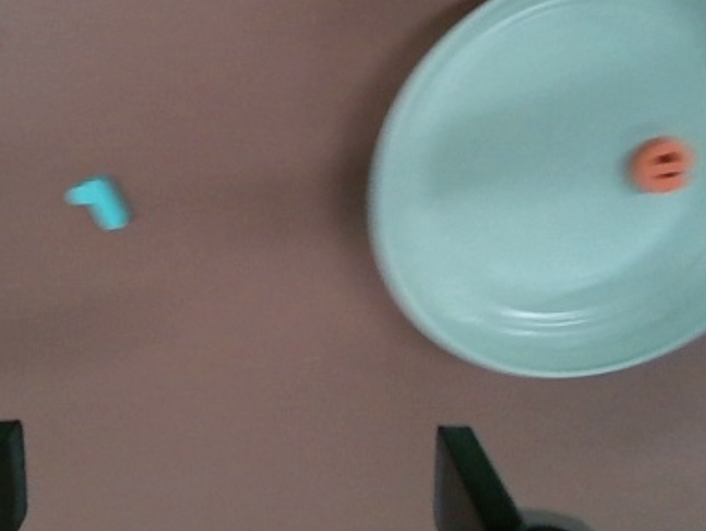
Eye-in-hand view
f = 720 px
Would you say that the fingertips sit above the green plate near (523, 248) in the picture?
no
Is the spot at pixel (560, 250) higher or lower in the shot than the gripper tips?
higher
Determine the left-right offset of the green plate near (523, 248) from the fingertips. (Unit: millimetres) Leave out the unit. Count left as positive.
-128
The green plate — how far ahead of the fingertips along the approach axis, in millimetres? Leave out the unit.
182
